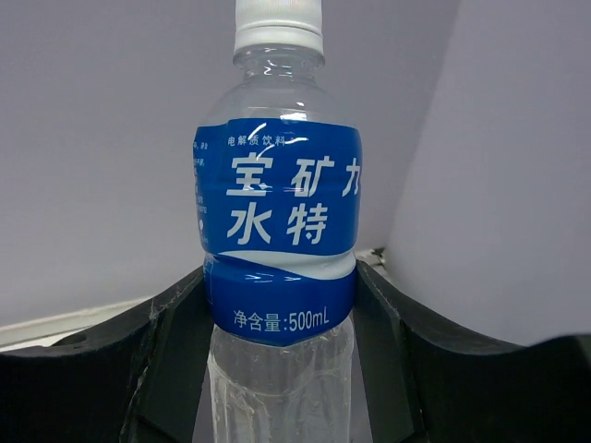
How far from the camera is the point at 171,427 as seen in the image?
0.09 m

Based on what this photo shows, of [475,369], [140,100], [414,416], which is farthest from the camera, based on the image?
[140,100]

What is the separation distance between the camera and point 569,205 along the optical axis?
344 mm

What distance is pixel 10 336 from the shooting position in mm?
577

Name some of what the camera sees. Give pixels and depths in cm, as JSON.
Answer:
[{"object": "bottle", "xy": [277, 230], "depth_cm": 10.8}]

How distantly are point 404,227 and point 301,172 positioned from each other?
1.930 feet

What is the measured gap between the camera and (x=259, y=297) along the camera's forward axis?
11.0 cm

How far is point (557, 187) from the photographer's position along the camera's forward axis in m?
0.35

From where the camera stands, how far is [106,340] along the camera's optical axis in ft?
0.24

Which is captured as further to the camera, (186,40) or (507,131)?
(507,131)

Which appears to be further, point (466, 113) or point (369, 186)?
point (369, 186)

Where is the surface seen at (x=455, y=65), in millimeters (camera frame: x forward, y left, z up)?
(459, -201, 202)

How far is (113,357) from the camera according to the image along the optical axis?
65 mm

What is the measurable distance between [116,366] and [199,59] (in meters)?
0.39

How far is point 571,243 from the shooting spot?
348 mm

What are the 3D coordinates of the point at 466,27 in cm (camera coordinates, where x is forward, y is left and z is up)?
(42.9, -20.1, 23.4)

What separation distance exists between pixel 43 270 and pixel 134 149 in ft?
0.82

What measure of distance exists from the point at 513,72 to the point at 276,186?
0.39m
